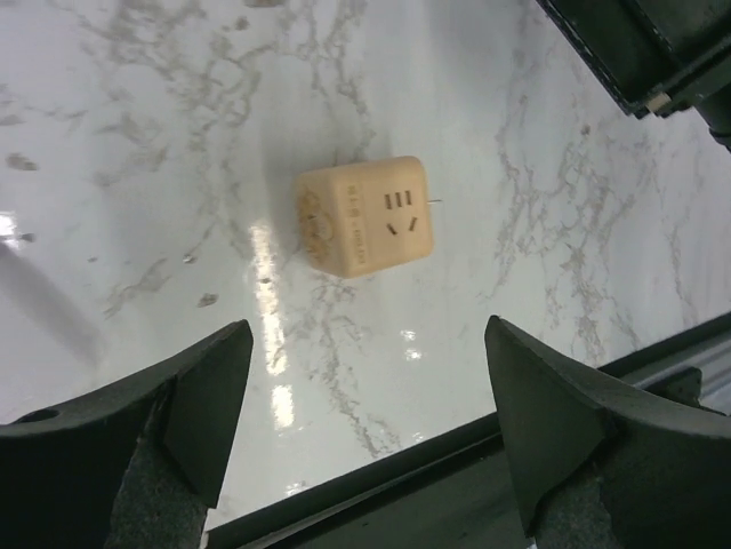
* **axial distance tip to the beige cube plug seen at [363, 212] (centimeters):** 8.6
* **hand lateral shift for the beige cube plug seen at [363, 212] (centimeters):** 0.2 left
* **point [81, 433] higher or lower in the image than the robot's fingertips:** lower
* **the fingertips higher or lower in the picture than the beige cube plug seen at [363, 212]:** lower
